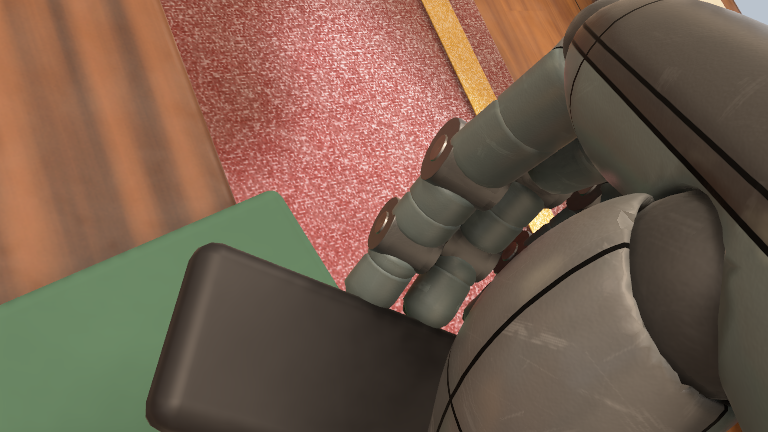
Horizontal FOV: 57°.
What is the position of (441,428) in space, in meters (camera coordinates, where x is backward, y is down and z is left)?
(-0.108, 0.032, -0.009)

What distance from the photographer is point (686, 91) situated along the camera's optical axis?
0.096 m

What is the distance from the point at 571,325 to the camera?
0.088 metres

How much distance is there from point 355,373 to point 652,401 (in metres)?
0.116

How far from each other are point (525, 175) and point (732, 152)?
0.115 meters

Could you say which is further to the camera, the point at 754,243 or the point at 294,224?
the point at 294,224

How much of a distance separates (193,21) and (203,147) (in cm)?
65.9

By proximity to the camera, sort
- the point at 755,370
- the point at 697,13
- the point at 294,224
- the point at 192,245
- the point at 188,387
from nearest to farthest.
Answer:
the point at 755,370, the point at 697,13, the point at 188,387, the point at 192,245, the point at 294,224

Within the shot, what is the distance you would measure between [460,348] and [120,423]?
0.266 metres

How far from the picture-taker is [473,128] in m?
0.170

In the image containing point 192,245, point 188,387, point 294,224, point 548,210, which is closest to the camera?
point 188,387

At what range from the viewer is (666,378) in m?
0.083

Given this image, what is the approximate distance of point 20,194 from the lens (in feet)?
1.217

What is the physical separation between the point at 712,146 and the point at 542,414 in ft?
0.130

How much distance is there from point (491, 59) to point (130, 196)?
1.061 m

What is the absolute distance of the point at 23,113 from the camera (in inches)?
15.35

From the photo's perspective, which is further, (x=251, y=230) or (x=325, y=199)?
(x=325, y=199)

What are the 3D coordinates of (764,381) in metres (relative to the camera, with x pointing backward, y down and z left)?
(-0.069, 0.016, -0.037)

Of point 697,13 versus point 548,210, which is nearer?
point 697,13

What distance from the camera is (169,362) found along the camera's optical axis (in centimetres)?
16.8

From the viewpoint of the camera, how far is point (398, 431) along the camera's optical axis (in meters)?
0.191

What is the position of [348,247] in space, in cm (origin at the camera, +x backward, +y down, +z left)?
(-100.5, 4.5, 5.0)

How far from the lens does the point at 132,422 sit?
0.326 m
